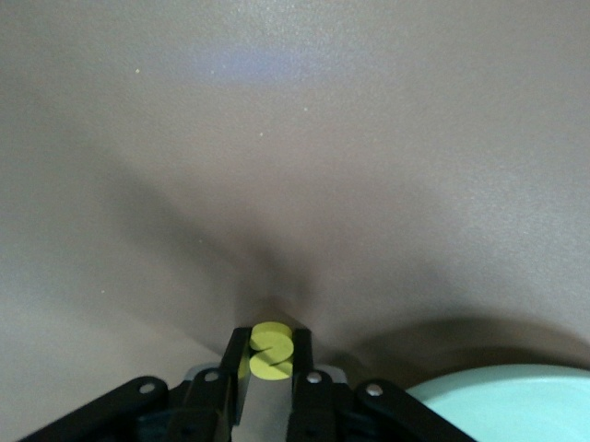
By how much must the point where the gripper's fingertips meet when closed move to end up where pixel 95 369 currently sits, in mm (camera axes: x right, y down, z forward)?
(-83, 9, 1)

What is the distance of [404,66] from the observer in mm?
125

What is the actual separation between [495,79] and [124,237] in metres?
0.154

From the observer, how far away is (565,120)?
129 millimetres

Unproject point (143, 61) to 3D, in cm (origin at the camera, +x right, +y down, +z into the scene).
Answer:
(-5.5, -5.8, 12.6)

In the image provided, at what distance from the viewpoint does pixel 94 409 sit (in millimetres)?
101

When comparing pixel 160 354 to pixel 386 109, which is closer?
pixel 386 109

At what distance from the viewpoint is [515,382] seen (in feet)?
0.430

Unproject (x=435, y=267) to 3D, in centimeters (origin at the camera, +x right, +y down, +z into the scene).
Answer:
(5.7, 1.9, 14.6)

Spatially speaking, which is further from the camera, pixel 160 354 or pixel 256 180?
pixel 160 354

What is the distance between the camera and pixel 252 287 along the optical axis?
0.496ft

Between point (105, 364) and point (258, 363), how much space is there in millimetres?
73

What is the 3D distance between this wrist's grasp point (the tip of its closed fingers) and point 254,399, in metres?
0.026

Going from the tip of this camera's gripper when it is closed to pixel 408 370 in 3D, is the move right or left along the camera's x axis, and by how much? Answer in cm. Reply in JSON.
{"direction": "right", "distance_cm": 6.1}

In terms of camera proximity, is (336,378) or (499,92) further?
(336,378)

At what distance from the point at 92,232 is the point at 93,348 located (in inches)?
2.23

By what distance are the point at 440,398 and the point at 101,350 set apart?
14.6cm

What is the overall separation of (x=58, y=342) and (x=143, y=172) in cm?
9.2

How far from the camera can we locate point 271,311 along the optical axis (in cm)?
15.4

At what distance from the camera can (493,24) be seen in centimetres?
12.1

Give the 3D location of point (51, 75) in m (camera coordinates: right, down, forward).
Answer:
(-0.090, -0.054, 0.129)

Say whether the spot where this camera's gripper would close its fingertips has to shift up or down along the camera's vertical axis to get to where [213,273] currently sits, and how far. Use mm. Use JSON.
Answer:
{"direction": "up", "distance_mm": 38}

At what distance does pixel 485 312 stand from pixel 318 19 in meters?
0.134

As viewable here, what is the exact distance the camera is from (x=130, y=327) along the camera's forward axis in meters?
0.158

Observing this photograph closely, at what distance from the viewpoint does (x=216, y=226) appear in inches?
5.65
